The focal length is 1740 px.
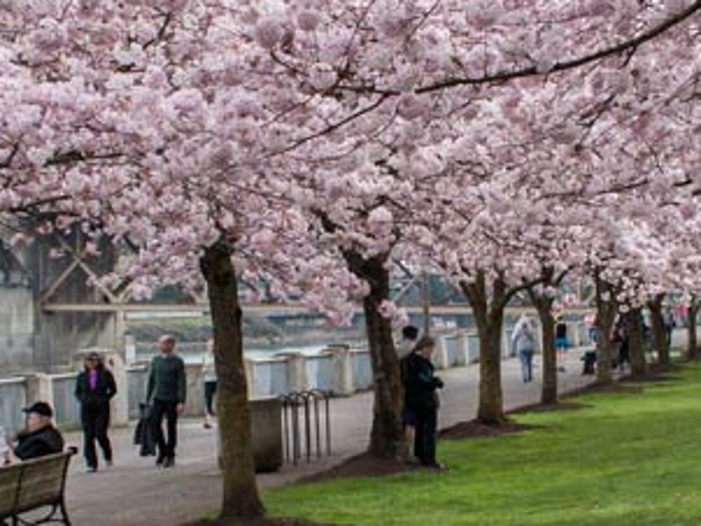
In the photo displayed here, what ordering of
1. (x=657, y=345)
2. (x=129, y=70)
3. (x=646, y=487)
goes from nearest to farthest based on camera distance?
(x=129, y=70), (x=646, y=487), (x=657, y=345)

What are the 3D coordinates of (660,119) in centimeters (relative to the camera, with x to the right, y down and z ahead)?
(209, -97, 1178)

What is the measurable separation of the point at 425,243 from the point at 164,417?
21.0 ft

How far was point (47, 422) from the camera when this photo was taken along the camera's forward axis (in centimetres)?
1870

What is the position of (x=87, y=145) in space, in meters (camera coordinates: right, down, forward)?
(-2.03, -0.91, 13.45)

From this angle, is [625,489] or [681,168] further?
[625,489]

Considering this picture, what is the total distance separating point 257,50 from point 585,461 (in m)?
12.0

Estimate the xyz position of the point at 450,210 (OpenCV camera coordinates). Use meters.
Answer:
(1.15, -0.60, 19.99)

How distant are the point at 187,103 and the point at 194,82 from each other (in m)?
0.18

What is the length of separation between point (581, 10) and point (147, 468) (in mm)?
15732

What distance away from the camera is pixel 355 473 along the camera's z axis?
2206cm

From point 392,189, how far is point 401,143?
609 cm

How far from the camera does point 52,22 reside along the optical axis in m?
11.1

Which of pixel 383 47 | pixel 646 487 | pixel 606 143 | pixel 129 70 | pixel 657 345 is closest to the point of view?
pixel 383 47

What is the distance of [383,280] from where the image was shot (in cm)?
2292

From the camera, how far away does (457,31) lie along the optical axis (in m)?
13.3

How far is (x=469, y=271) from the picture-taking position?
2600cm

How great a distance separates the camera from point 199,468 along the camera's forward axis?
79.8 feet

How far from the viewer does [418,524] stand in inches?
665

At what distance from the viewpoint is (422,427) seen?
22387mm

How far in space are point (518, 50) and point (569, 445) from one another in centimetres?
1566

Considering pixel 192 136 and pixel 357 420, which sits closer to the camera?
pixel 192 136

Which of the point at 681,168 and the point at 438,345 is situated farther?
the point at 438,345
